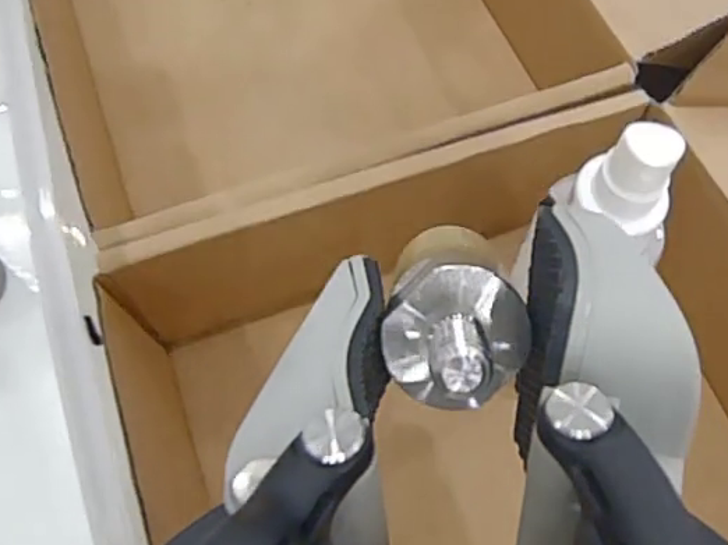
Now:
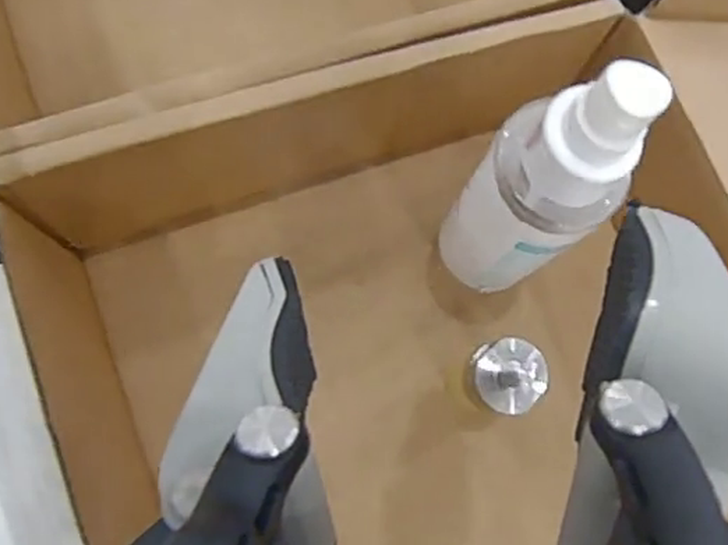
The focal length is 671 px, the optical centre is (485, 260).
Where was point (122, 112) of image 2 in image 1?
[208, 209]
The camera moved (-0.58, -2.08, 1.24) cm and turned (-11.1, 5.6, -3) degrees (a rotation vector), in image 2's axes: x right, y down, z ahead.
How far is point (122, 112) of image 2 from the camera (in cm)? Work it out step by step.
In image 1: (208, 209)
Lens distortion: small
Without the rotation = (208, 209) rotated by (11.1, -5.6, 3) degrees = (122, 51)
Disparity in y = 51 - 112 = -61 px
Pixels from centre = 51 - 260 = -209 px
Depth = (focal length * move down - pixels from centre * move ahead) / disparity = (671 * (-2.08) - (-209) * 1.24) / (-61) = (-1395.68 - (-259.16)) / (-61) = -1136.52 / (-61) = 18.6 cm
